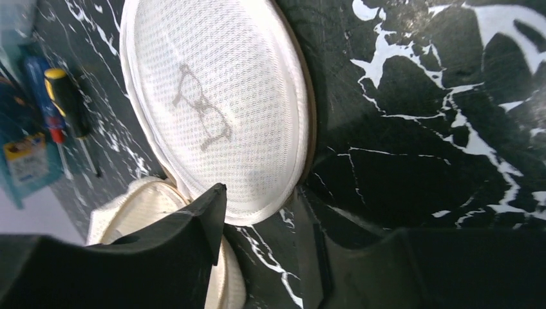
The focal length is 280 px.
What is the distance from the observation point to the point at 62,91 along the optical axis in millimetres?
296

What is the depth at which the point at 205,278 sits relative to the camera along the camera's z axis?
0.09m

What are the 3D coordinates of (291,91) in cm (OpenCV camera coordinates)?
(0.8, -2.9, 12.3)

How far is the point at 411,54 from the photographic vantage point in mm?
94

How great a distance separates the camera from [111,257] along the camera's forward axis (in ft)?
0.14

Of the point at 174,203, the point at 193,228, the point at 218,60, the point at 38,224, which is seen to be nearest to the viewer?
the point at 193,228

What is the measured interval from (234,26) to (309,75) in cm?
4.5

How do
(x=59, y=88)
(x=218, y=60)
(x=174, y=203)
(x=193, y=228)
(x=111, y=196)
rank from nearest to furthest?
1. (x=193, y=228)
2. (x=218, y=60)
3. (x=174, y=203)
4. (x=59, y=88)
5. (x=111, y=196)

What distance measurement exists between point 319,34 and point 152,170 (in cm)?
21.4

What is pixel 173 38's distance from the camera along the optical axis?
16.3 centimetres

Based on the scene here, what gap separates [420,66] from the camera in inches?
3.72

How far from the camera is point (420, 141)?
0.10 m

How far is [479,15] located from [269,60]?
7.7 cm

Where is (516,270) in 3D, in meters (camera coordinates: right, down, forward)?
(0.027, 0.013, 0.031)

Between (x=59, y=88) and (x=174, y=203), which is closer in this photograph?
(x=174, y=203)

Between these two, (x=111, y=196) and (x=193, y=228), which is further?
(x=111, y=196)

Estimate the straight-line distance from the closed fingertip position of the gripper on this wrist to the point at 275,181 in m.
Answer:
0.01

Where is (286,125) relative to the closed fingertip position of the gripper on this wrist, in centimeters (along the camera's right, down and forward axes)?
(1.4, -3.3, -1.6)

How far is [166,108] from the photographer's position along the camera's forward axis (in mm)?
195

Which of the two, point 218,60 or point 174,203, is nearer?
point 218,60

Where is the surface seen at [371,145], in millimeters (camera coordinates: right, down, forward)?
(41, -5, 117)

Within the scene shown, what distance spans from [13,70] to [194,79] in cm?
33.5

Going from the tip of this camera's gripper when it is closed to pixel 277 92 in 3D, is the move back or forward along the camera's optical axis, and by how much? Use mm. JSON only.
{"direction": "back", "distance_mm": 20}

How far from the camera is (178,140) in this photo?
0.20 metres

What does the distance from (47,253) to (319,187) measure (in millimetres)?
122

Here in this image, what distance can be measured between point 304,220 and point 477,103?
68 millimetres

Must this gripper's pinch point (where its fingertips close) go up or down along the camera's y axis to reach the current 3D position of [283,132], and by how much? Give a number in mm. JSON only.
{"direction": "up", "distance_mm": 29}
